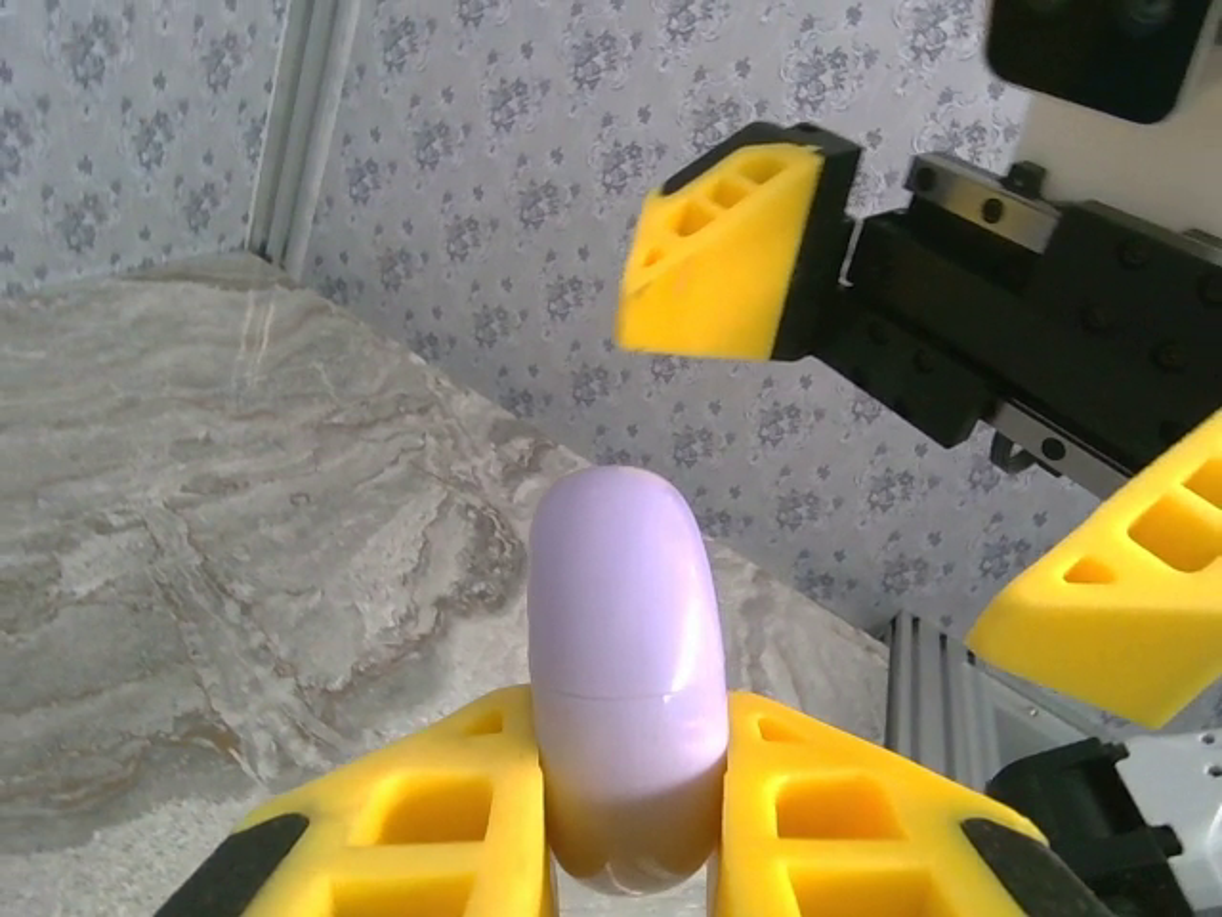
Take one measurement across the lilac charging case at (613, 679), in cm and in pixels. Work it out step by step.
True size ≈ 1.9 cm
Endpoints: (532, 683), (726, 675)
Size in the image = √((726 - 532)² + (683 - 675)²) = 194 px
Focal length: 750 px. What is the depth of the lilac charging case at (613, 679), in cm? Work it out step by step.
Distance = focal length × true size / size in the image = 750 × 1.9 / 194 = 7.3 cm
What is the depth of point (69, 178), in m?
0.554
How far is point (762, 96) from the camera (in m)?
0.587
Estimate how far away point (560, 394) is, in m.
0.748
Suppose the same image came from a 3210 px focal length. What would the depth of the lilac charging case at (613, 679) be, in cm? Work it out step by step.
Distance = focal length × true size / size in the image = 3210 × 1.9 / 194 = 31.4 cm
